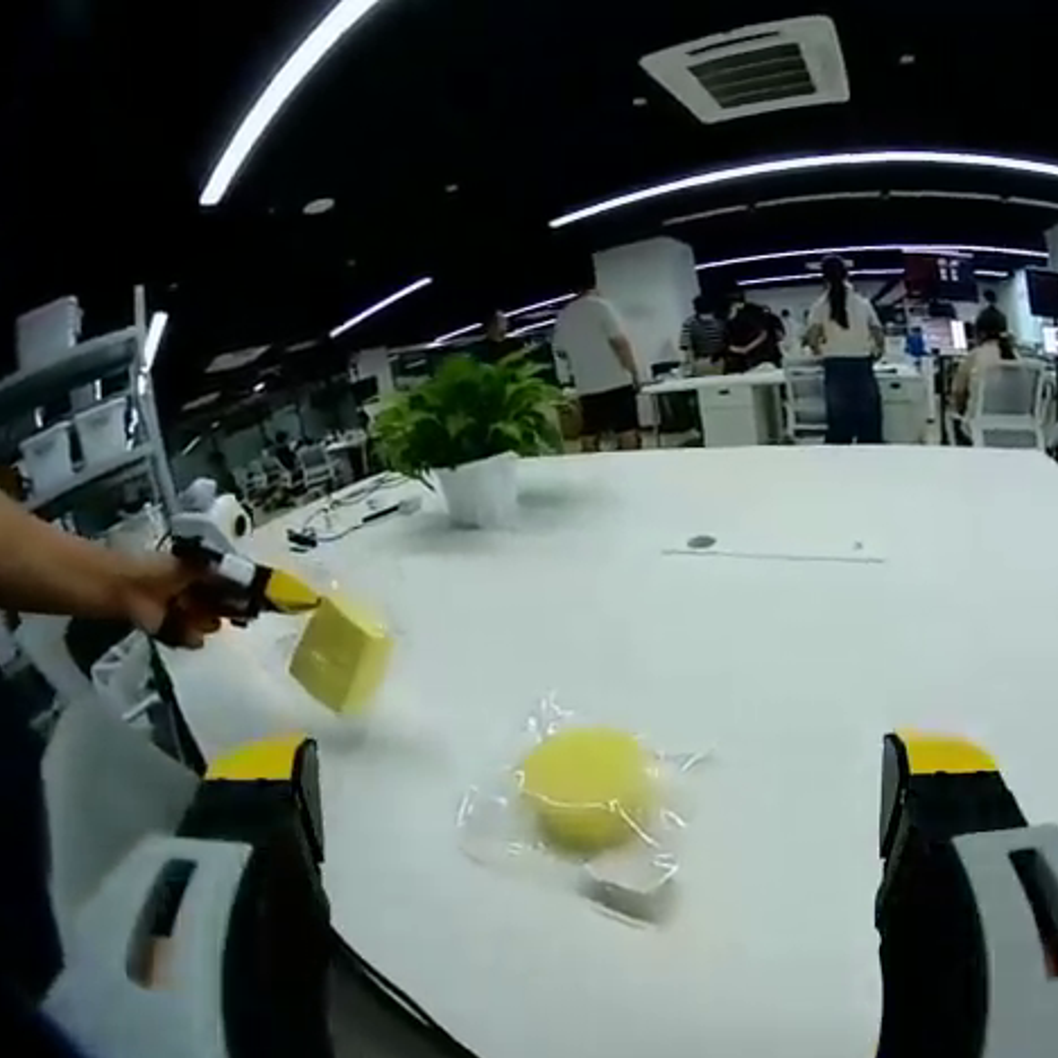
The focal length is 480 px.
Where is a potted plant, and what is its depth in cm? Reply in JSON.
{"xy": [469, 419], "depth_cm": 78.7}
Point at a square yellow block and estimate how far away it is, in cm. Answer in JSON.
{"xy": [340, 652], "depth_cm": 32.2}
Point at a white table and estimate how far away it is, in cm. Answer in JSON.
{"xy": [961, 611], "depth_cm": 35.7}
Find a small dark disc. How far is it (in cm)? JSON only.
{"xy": [704, 543], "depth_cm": 62.9}
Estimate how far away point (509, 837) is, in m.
0.25
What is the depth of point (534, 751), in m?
0.28
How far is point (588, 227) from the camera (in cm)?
470.0
